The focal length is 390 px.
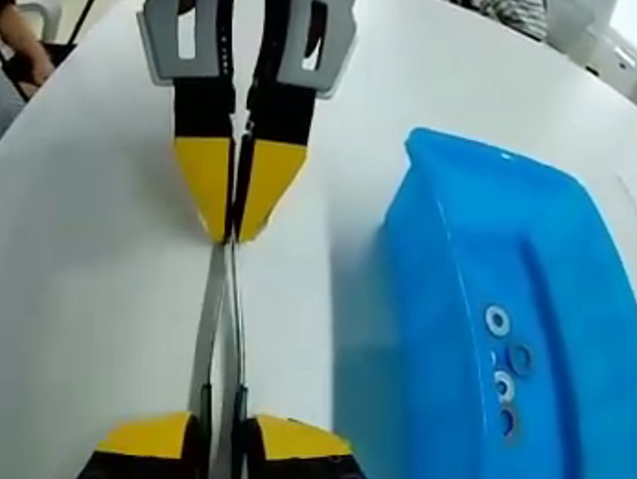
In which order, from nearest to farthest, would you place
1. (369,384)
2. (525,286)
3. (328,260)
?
(369,384), (328,260), (525,286)

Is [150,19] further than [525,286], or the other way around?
[525,286]

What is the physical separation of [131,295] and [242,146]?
7.3 centimetres

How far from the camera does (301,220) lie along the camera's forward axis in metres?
0.18

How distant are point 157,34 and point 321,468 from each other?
0.14 m

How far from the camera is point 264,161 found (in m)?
0.14

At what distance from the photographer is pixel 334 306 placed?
6.29 inches

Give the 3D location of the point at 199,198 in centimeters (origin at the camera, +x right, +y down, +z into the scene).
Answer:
(-4.5, -1.6, 14.3)

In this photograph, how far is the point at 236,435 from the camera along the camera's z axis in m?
0.12

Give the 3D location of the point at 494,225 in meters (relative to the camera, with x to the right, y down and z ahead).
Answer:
(0.101, -0.008, 0.206)

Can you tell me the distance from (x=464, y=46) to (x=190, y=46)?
44.1 cm

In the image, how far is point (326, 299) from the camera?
0.16 m

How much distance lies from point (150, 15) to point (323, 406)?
0.497 ft

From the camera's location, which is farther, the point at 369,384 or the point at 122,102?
the point at 122,102

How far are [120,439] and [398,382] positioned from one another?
107mm

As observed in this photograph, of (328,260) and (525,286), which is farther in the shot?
(525,286)

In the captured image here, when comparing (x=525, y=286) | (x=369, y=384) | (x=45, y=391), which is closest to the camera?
(x=45, y=391)

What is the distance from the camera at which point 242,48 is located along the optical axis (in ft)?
0.92

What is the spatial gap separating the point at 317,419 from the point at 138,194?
0.13m

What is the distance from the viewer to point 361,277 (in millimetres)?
173

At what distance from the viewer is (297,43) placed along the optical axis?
12.8cm

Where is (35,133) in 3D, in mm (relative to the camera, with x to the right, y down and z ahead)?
(-159, -64, 175)

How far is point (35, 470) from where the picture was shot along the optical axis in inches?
3.39
